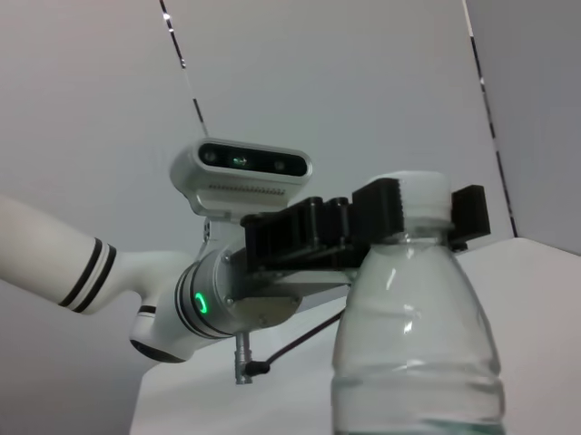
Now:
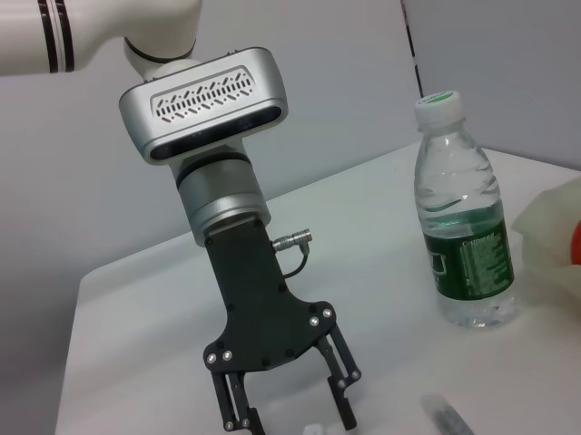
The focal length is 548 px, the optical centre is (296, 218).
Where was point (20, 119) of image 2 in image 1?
[99, 212]
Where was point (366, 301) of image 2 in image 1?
out of view
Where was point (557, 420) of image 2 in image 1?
out of view
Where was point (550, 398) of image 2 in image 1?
out of view
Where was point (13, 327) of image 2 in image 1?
[74, 419]
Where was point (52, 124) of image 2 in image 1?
[128, 217]
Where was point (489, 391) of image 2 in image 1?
out of view
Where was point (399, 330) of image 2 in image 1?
out of view
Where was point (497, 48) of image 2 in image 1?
out of view
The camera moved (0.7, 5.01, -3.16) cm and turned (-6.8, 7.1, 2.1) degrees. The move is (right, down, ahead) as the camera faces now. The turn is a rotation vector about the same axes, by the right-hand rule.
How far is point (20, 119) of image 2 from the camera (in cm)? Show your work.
Same point in image 1: (99, 212)
Lens distortion: small
With the camera's turn undone = (99, 212) rotated by (6.8, -7.1, -2.1) degrees = (15, 153)
Parallax in y = 153 - 119 = 34 px
Pixels from centre = 153 - 218 = -65 px
Depth = (focal length · move down - pixels from centre · move ahead) / parallax = (548 · 5.01 - (-65) · (-3.16)) / 34 = (2745.48 - 205.4) / 34 = 2540.08 / 34 = 74.7 cm
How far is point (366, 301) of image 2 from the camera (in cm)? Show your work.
Same point in image 1: out of view, so can't triangulate
Depth by eye ≈ 50.9 cm
